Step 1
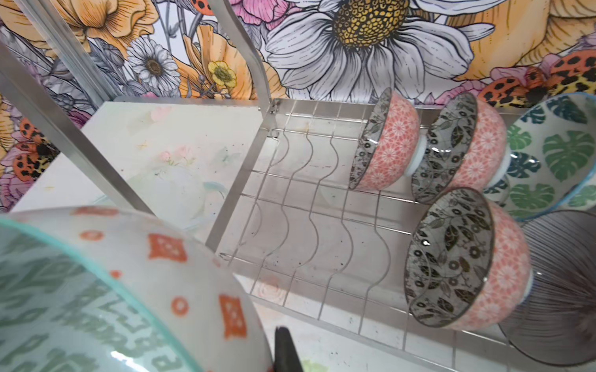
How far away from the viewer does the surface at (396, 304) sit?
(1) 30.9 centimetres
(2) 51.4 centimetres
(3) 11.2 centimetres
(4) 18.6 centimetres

(1)

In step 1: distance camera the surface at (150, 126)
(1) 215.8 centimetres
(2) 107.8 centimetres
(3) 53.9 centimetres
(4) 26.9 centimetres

(3)

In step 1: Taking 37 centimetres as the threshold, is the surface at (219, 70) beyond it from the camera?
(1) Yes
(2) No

(1)

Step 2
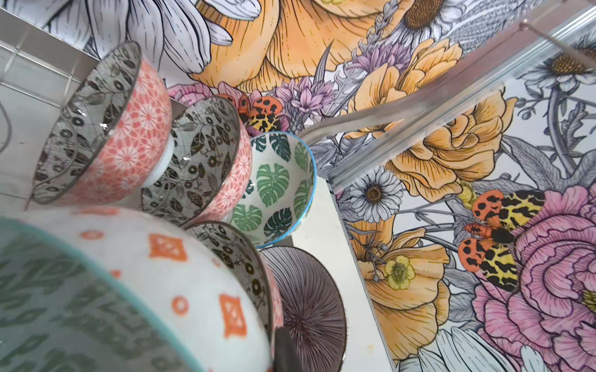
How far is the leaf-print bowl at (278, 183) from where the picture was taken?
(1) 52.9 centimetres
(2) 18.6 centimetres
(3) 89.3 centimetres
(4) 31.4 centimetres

(4)

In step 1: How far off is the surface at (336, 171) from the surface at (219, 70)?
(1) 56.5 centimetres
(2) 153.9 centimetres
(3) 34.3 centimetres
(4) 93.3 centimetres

(3)

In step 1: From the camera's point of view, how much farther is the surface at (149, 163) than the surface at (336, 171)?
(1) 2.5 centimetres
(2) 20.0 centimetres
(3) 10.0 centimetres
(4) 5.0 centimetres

(3)

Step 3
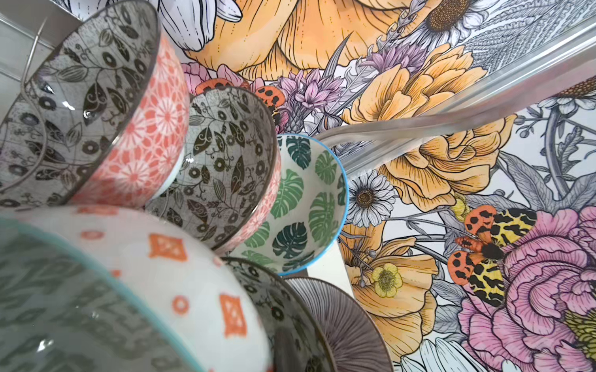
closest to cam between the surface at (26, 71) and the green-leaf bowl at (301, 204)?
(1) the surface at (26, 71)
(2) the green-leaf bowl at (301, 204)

(1)

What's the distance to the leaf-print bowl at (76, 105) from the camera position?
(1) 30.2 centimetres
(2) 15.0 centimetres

(2)

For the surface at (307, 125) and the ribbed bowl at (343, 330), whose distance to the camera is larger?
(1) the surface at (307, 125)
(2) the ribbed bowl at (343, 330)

(1)

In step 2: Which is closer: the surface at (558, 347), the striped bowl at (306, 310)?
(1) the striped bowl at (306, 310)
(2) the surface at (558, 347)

(1)

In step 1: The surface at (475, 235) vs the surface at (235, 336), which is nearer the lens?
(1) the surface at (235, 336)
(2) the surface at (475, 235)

(1)

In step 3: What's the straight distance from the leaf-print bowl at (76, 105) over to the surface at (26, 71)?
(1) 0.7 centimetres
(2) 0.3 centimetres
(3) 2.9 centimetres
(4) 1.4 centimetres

(3)

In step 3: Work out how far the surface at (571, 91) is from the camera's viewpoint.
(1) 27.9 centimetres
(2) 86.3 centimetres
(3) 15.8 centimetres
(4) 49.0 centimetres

(4)

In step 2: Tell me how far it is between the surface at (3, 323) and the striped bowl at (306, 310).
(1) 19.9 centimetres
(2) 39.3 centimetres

(1)

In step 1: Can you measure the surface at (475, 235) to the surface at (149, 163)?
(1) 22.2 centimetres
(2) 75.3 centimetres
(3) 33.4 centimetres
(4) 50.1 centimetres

(4)

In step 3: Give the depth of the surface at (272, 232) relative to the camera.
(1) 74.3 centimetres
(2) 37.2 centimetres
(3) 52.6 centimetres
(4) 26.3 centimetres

(4)

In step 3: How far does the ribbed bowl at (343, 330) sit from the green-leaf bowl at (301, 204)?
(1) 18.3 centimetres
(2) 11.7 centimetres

(2)

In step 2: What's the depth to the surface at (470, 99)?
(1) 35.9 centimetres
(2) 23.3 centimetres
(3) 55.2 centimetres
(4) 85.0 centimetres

(3)

